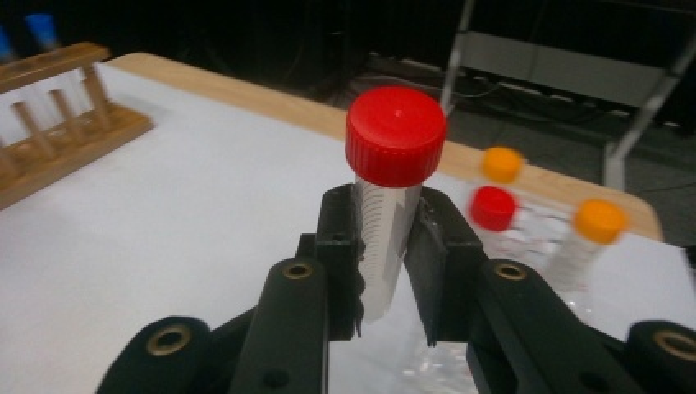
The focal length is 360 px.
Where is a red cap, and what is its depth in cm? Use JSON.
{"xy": [398, 123], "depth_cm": 6.0}
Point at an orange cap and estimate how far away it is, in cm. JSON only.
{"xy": [501, 166], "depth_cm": 19.0}
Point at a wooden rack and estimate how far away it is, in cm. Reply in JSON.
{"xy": [41, 158], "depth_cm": 33.9}
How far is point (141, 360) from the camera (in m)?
0.052
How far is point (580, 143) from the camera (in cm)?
160.8
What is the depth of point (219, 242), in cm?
29.5
